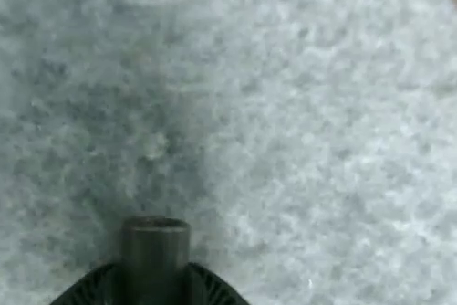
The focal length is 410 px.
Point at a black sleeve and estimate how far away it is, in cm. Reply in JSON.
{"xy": [154, 252], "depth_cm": 10.8}
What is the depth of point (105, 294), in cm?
10.8
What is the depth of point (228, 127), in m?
0.127
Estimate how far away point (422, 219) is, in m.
0.135
